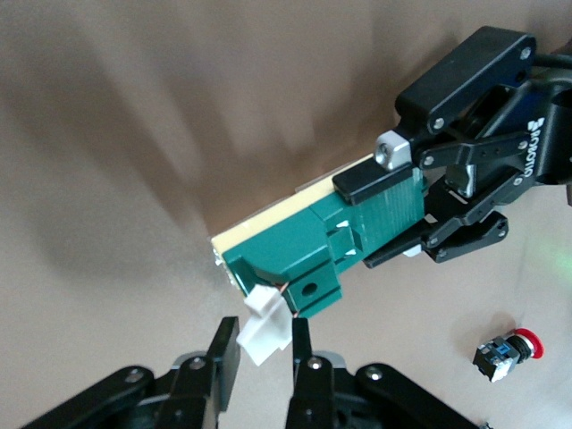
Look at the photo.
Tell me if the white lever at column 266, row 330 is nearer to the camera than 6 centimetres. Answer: no
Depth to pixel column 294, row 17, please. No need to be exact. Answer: 15 centimetres
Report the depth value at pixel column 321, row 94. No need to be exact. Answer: 18 centimetres
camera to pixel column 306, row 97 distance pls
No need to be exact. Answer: 17 centimetres
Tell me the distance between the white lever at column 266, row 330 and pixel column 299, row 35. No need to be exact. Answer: 13 centimetres
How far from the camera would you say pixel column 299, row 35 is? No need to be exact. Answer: 16 centimetres
